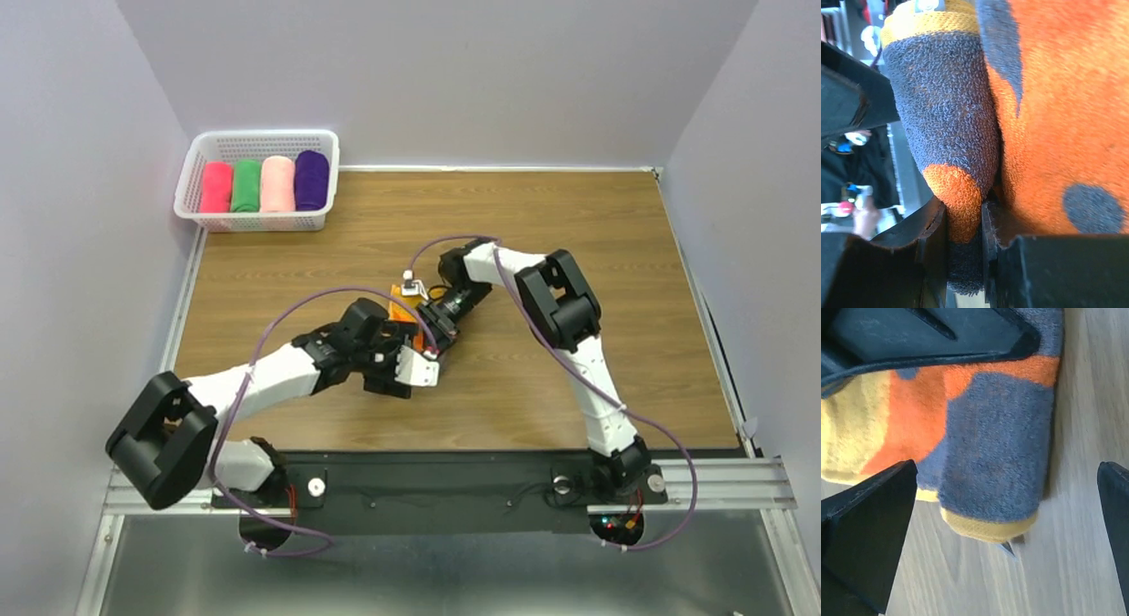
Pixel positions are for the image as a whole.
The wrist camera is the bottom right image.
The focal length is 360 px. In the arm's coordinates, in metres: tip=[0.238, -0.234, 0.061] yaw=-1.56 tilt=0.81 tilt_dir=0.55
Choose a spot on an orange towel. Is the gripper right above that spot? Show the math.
Orange towel: at (991, 414)
Spot straight below the gripper: (1035, 451)
Error right in the image ≈ -0.020 m
Error up in the image ≈ 0.018 m
Image right, in the arm's axes = (cos(yaw), sin(yaw)) = (cos(-1.56), sin(-1.56)) = (0.011, -1.000)
Image up, in the arm's axes = (-sin(yaw), cos(yaw)) = (1.000, 0.011)
Move = error right × image right + error up × image up = -0.020 × (0.011, -1.000) + 0.018 × (1.000, 0.011) = (0.018, 0.020) m
New position = tip + move = (0.238, -0.234) + (0.018, 0.020) = (0.256, -0.214) m
Length of the move = √(0.018² + 0.020²) = 0.027 m
Lined up (within 0.02 m)? 0.027 ≥ 0.02, so no
